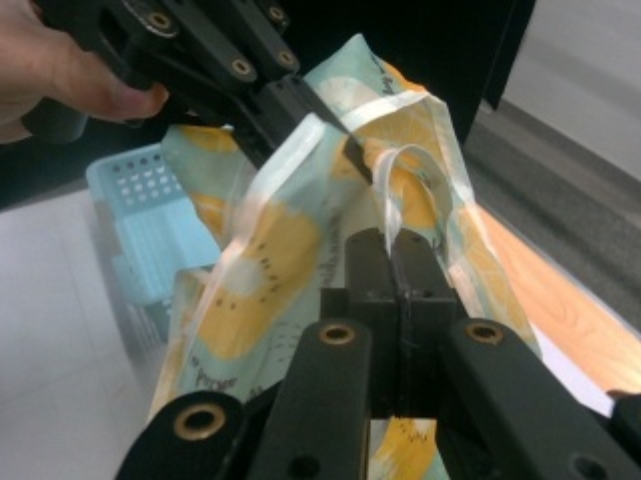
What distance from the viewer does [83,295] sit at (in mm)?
467

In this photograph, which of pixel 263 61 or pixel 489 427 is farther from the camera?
pixel 263 61

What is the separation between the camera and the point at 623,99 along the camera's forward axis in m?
1.43

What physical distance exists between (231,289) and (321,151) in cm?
3.8

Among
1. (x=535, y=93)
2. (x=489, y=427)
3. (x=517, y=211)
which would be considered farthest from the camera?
(x=535, y=93)

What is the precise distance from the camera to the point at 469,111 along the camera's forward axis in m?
1.44

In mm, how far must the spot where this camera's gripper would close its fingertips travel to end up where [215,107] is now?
64

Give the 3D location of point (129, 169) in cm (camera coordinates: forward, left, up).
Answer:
(50.5, 21.6, 8.1)

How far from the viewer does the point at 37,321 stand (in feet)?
1.46

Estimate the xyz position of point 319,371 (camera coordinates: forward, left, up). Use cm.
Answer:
(6.2, 0.0, -1.9)

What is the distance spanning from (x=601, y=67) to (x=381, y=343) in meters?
1.79

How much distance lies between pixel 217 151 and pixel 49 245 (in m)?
0.46

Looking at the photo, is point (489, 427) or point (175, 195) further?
point (175, 195)

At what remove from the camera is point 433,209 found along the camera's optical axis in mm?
130

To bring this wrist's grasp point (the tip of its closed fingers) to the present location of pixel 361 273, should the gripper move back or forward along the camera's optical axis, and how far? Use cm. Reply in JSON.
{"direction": "back", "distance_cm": 2.3}

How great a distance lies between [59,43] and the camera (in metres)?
0.13

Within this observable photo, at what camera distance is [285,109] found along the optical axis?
4.83 inches

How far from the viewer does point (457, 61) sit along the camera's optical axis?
1.38m

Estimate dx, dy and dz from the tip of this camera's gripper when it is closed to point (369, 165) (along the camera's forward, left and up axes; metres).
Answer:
(0.000, 0.002, 0.026)

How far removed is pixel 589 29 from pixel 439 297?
179.5 centimetres

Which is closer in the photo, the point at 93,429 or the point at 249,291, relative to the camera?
the point at 249,291

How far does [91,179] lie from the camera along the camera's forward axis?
0.47 meters

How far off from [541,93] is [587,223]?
0.59 meters

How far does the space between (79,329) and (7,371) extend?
0.07 m

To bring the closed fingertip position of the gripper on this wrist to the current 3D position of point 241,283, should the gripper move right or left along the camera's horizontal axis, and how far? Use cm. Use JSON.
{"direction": "left", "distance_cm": 3.3}

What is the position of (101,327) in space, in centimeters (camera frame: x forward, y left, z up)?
(44.2, 21.7, -8.7)

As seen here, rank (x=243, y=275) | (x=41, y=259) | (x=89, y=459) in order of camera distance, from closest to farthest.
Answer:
(x=243, y=275) → (x=89, y=459) → (x=41, y=259)
